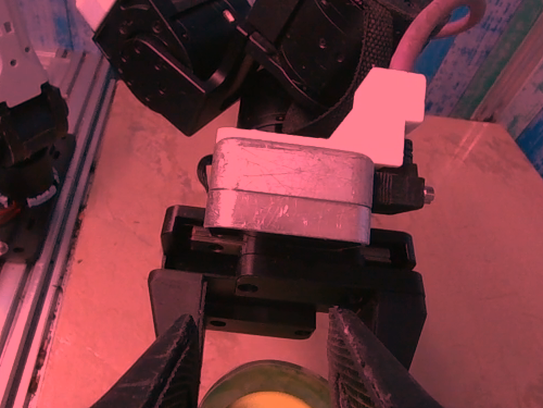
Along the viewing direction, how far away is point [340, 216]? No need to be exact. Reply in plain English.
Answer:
About 103 millimeters.
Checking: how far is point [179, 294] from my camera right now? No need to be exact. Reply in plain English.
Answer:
That's 149 millimeters.
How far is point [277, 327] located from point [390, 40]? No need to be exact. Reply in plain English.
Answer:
About 130 millimeters.
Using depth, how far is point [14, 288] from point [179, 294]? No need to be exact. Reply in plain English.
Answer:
My estimate is 350 millimeters.
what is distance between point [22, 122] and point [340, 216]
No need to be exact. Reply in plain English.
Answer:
About 379 millimeters.
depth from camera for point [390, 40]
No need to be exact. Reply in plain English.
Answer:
Roughly 157 millimeters from the viewpoint.
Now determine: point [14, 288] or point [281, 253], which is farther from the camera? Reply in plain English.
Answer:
Point [14, 288] sits farther back.
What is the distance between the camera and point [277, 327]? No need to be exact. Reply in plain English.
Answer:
It's 196 millimeters away.
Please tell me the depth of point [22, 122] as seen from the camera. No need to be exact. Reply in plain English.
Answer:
380 millimeters.
